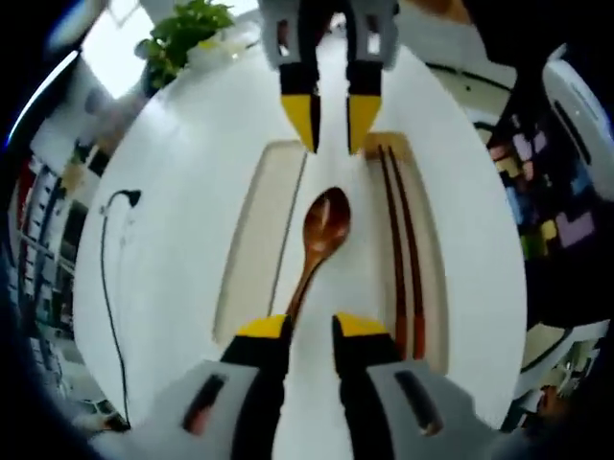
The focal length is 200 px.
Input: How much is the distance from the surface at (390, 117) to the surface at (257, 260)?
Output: Approximately 23 cm.
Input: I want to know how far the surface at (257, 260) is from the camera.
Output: Approximately 18 cm.
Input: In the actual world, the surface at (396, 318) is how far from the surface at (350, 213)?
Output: Approximately 10 cm.
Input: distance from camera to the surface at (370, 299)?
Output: Approximately 15 cm.
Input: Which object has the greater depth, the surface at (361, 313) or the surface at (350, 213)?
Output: The surface at (350, 213).
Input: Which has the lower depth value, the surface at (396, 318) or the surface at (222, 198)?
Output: The surface at (396, 318).
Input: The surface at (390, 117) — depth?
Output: Approximately 22 cm.
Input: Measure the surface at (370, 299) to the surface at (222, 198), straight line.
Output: Approximately 19 cm.
